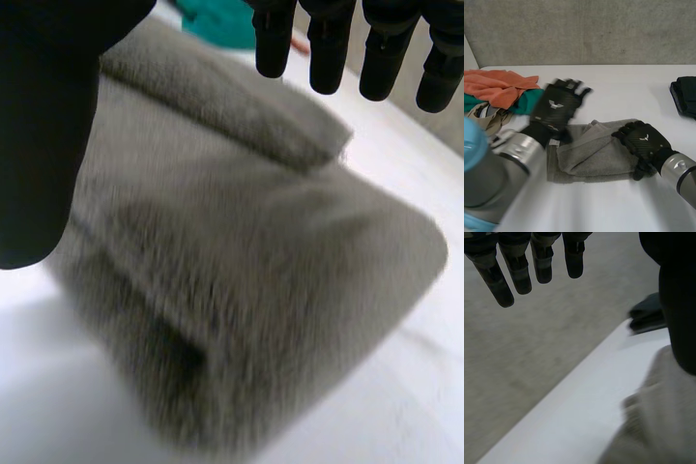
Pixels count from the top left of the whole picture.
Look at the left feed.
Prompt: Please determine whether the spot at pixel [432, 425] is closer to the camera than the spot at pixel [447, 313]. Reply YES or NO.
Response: YES.

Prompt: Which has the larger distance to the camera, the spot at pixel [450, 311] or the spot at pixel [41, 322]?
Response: spot at pixel [450, 311]

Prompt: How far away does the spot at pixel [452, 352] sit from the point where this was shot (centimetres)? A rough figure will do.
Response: 21

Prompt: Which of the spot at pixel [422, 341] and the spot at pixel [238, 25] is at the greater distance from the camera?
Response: spot at pixel [238, 25]

